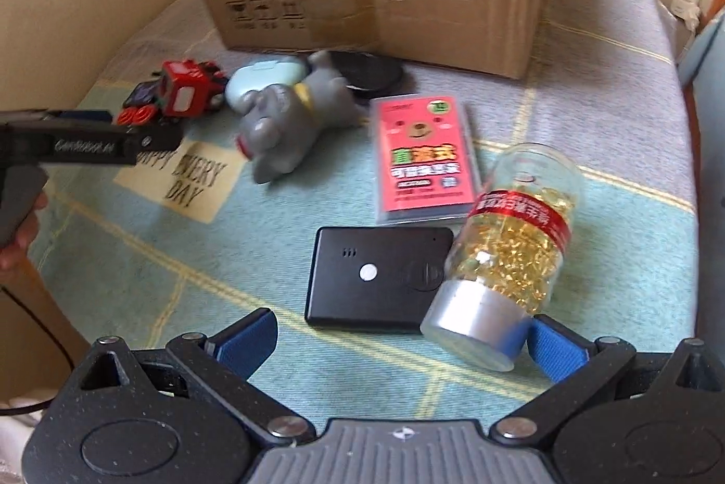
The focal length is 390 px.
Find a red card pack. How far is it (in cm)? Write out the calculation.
Position in the image: (426, 166)
Edge pixels: (375, 160), (473, 154)
Apparent size = sqrt((473 - 375)^2 + (160 - 154)^2) = 98 px
Actual size ≈ 5.2 cm
Distance = focal length * actual size / apparent size = 390 * 5.2 / 98 = 20.7 cm
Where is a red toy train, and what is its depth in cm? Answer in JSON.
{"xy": [189, 89], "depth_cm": 21.6}
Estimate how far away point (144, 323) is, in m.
0.179
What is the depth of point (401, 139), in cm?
21.1
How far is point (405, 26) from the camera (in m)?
0.223
